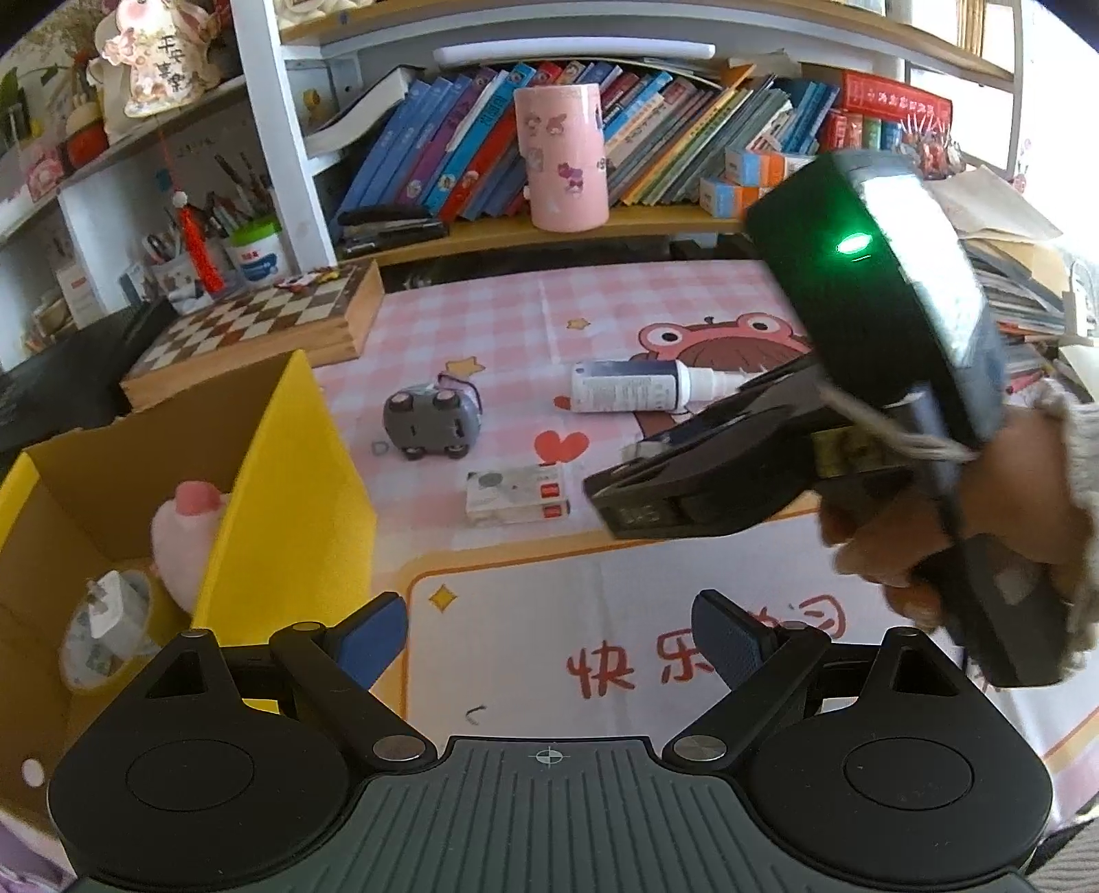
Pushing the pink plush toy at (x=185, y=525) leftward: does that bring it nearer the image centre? No
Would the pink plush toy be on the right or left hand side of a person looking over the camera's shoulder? Left
